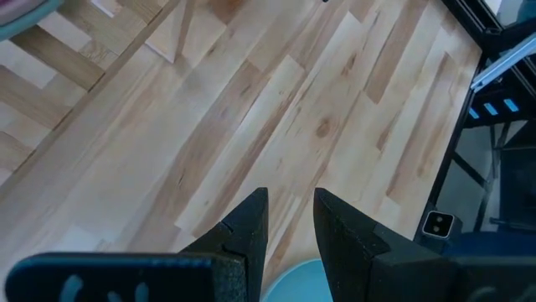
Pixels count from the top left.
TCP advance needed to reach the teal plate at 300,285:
19 cm
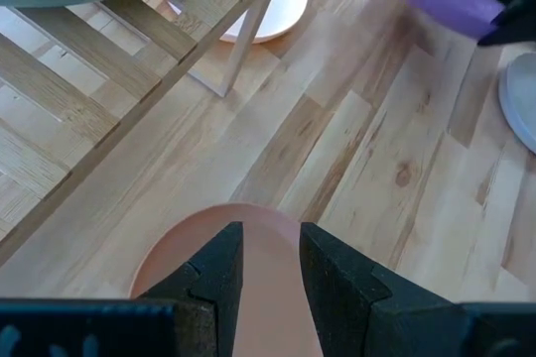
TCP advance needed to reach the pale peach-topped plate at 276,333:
13 cm
